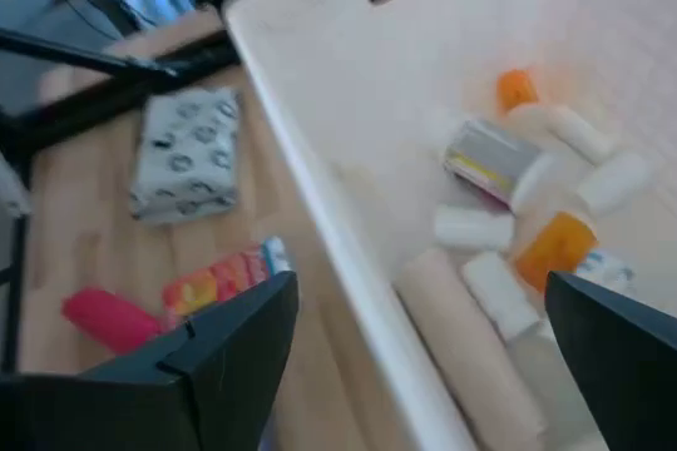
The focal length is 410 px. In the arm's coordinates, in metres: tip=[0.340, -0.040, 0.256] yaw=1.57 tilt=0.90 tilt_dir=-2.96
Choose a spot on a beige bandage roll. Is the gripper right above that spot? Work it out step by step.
Beige bandage roll: at (492, 395)
Spot straight below the gripper: (477, 398)
Offset right in the image ≈ 0.011 m
Offset up in the image ≈ 0.002 m
Image right, in the arm's axes = (cos(yaw), sin(yaw)) = (cos(1.57), sin(1.57)) = (0.001, 1.000)
Image up, in the arm's axes = (-sin(yaw), cos(yaw)) = (-1.000, 0.001)
Move = offset right × image right + offset up × image up = 0.011 × (0.001, 1.000) + 0.002 × (-1.000, 0.001) = (-0.002, 0.011) m
Target = tip + move = (0.340, -0.040) + (-0.002, 0.011) = (0.338, -0.029) m
Distance to move = √((-0.002)² + 0.011²) = 0.011 m
Lined up (within 0.02 m)? 0.011 < 0.02, so yes
